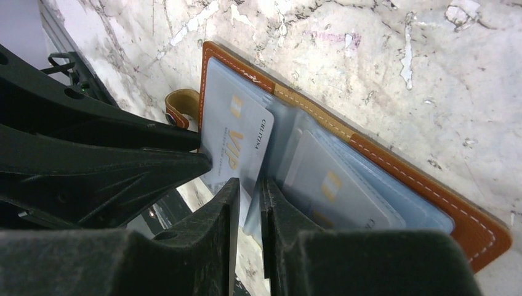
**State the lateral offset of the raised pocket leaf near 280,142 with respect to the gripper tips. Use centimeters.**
1.5 cm right.

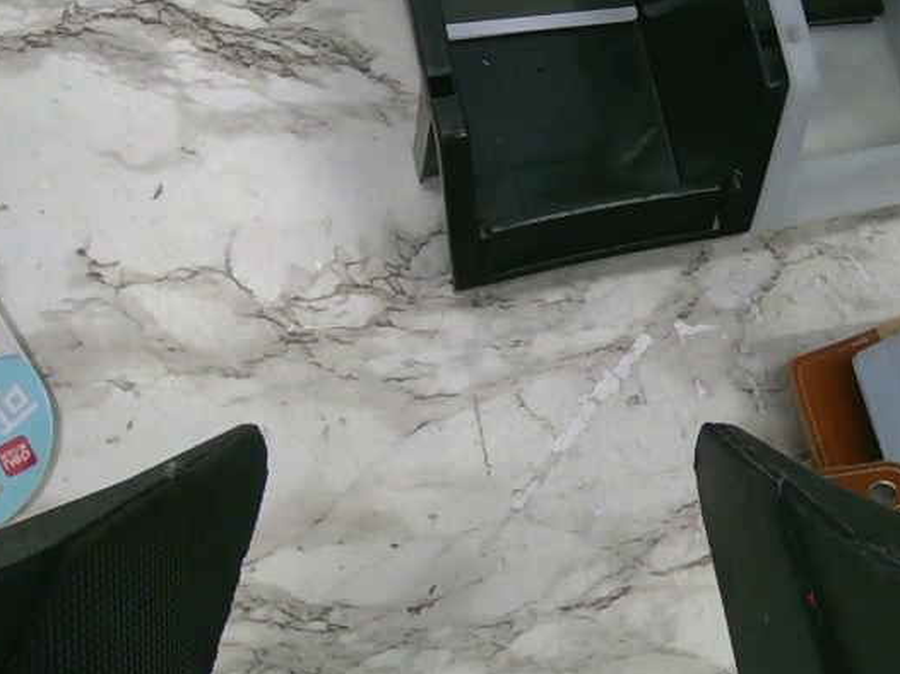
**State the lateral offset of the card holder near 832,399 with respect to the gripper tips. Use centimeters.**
13.1 cm right.

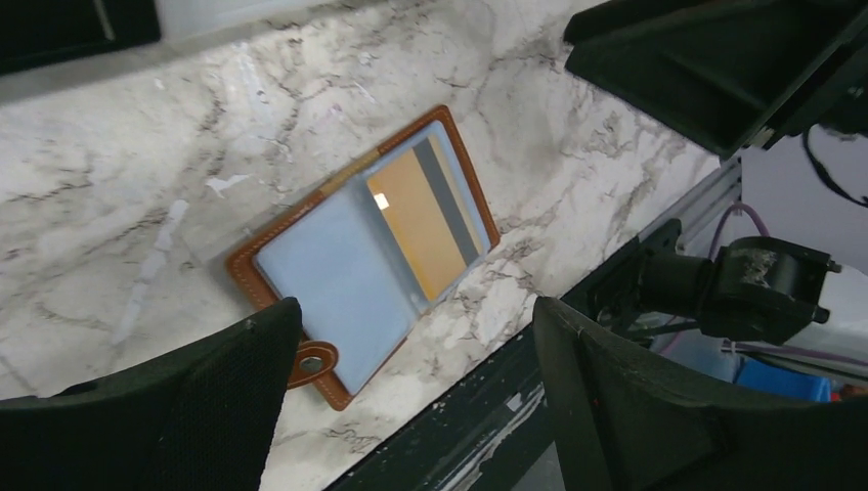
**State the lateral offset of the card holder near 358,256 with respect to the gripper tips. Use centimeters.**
3.3 cm left.

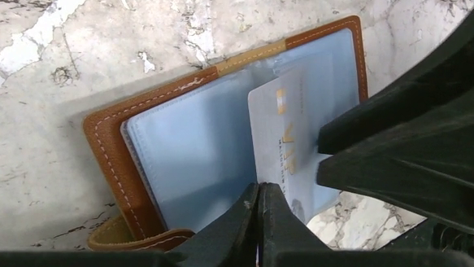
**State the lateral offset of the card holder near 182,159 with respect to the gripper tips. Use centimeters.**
3.1 cm left.

